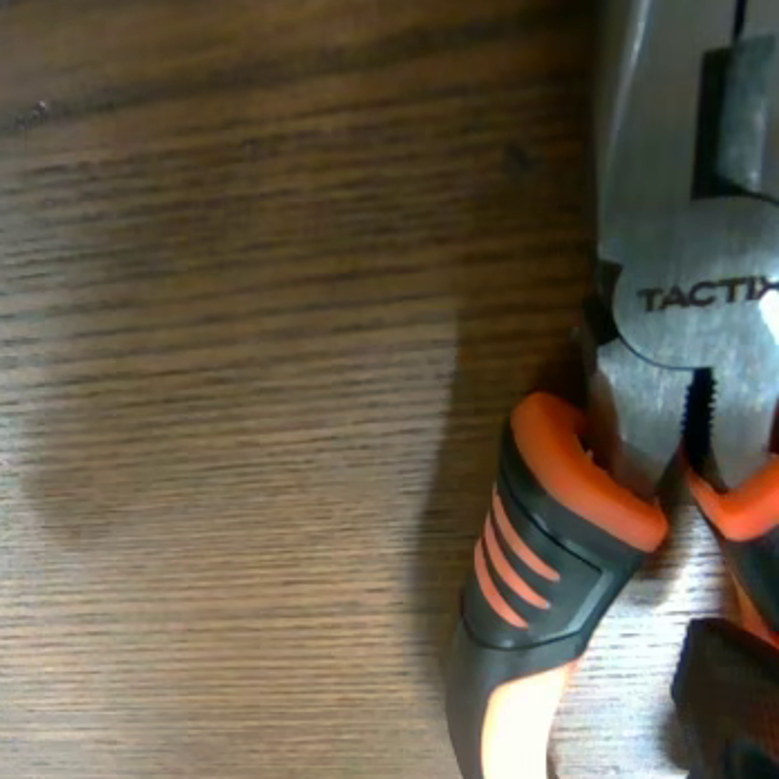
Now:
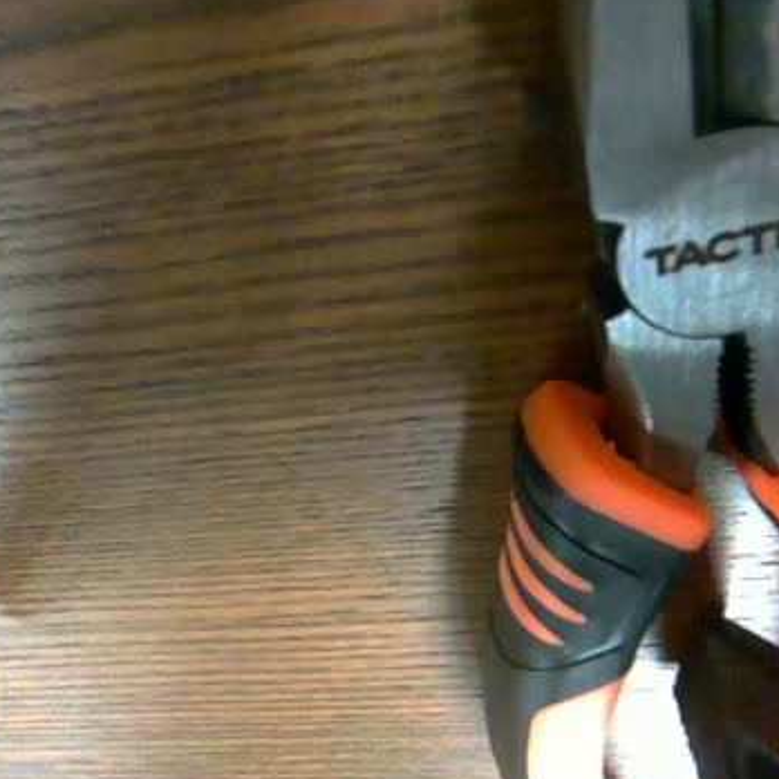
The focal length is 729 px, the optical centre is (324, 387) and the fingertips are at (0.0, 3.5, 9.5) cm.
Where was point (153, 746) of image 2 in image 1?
[172, 727]
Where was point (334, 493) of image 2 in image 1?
[340, 497]
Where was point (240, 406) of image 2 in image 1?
[257, 419]
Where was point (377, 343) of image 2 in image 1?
[378, 365]
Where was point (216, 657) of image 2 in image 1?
[231, 644]
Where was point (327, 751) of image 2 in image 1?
[333, 731]
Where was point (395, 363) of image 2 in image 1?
[394, 382]
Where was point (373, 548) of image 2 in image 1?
[375, 545]
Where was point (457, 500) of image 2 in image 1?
[450, 503]
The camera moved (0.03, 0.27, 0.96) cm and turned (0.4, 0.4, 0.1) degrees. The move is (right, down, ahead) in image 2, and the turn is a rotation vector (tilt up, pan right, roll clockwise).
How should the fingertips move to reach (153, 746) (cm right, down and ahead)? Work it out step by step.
Match in image 1: (172, 727)
Lens distortion: small
With the camera's turn undone = (172, 727) rotated by (-0.4, -0.4, -0.1) degrees = (167, 734)
Disparity in x = 167 - 153 = 14 px
Pixels from centre = 167 - 324 = -157 px
Depth = (focal length * move right - pixels from centre * move ahead) / disparity = (729 * 0.03 - (-157) * 0.96) / 14 = (21.87 - (-150.72)) / 14 = 172.59 / 14 = 12.3 cm
Right of the camera = (x - centre x) * depth / focal length = (153 - 324) * 12.3 / 729 = -2.9 cm
Down from the camera = (y - centre y) * depth / focal length = (746 - 387) * 12.3 / 729 = 6.1 cm
Offset = (right, down, depth) - fingertips = (-2.9, 6.1, 12.3) - (0.0, 3.5, 9.5) = (-2.9, 2.6, 2.8) cm
Between the fingers? no
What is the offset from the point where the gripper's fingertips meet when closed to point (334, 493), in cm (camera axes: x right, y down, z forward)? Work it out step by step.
Match in image 1: (340, 497)
Lens distortion: small
With the camera's turn undone = (340, 497) rotated by (-0.4, -0.4, -0.1) degrees = (335, 502)
Disparity in y = 502 - 493 = 9 px, too small to triangulate
Depth ≈ 8.6 cm
Right of the camera = (x - centre x) * depth / focal length = (334 - 324) * 8.6 / 729 = 0.1 cm
Down from the camera = (y - centre y) * depth / focal length = (493 - 387) * 8.6 / 729 = 1.3 cm
Offset = (right, down, depth) - fingertips = (0.1, 1.3, 8.6) - (0.0, 3.5, 9.5) = (0.1, -2.2, -0.9) cm
Between the fingers? no
